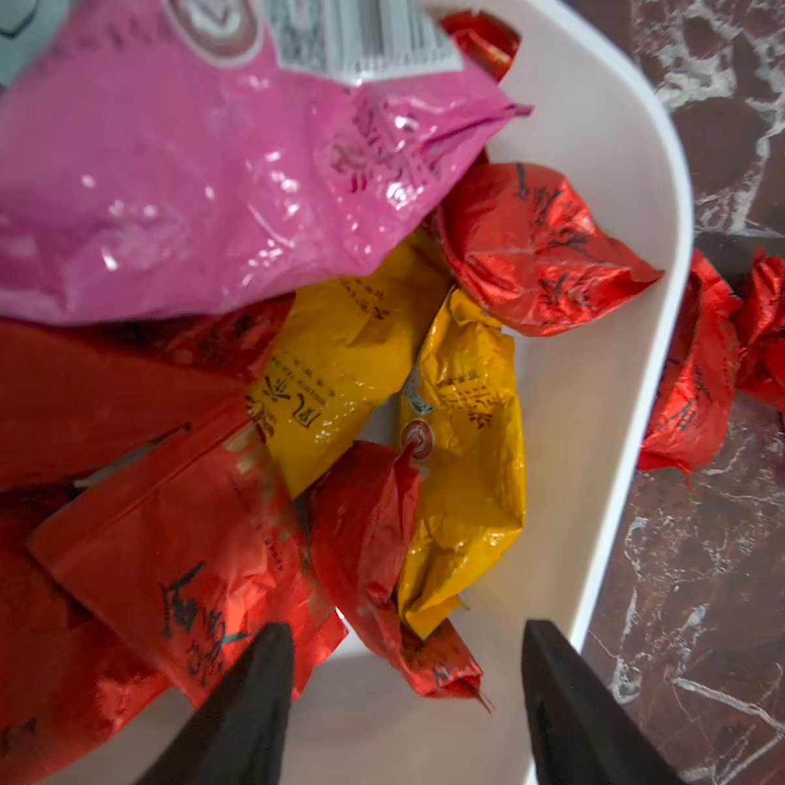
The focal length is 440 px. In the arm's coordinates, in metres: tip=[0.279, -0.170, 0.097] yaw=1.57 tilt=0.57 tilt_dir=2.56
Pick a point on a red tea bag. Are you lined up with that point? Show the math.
Red tea bag: pixel (436, 669)
Spot straight below the gripper: (375, 590)
Offset right in the picture ≈ 0.016 m
Offset up in the picture ≈ -0.022 m
Picture right, in the arm's axes = (cos(yaw), sin(yaw)) = (cos(1.57), sin(1.57)) = (0.001, 1.000)
Picture up, in the arm's axes = (-sin(yaw), cos(yaw)) = (-1.000, 0.001)
Move = offset right × picture right + offset up × picture up = 0.016 × (0.001, 1.000) + (-0.022) × (-1.000, 0.001) = (0.022, 0.016) m
Target = tip + move = (0.279, -0.170) + (0.022, 0.016) = (0.301, -0.154) m
Length of the move = √(0.022² + 0.016²) = 0.027 m
Lined up (within 0.02 m)? 0.027 ≥ 0.02, so no
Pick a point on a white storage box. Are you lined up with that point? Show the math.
White storage box: pixel (619, 325)
Spot straight below the gripper: (375, 590)
Offset right in the picture ≈ 0.087 m
Offset up in the picture ≈ 0.071 m
Picture right, in the arm's axes = (cos(yaw), sin(yaw)) = (cos(1.57), sin(1.57)) = (0.001, 1.000)
Picture up, in the arm's axes = (-sin(yaw), cos(yaw)) = (-1.000, 0.001)
Move = offset right × picture right + offset up × picture up = 0.087 × (0.001, 1.000) + 0.071 × (-1.000, 0.001) = (-0.071, 0.087) m
Target = tip + move = (0.279, -0.170) + (-0.071, 0.087) = (0.208, -0.083) m
Length of the move = √((-0.071)² + 0.087²) = 0.112 m
Lined up (within 0.02 m)? 0.112 ≥ 0.02, so no
